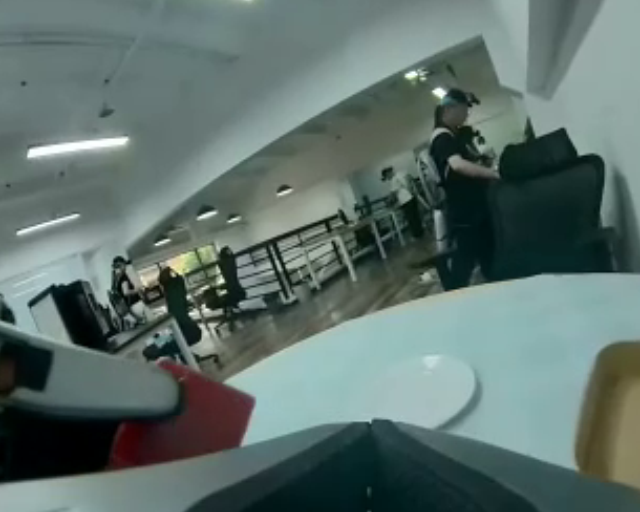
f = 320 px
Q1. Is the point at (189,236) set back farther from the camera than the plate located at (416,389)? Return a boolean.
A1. True

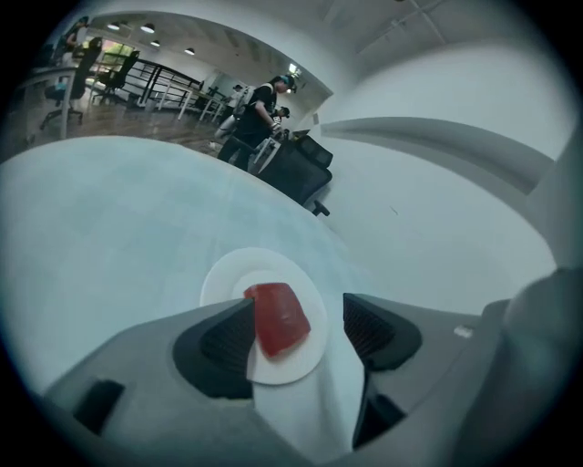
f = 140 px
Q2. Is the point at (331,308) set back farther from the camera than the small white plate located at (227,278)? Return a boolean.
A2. True

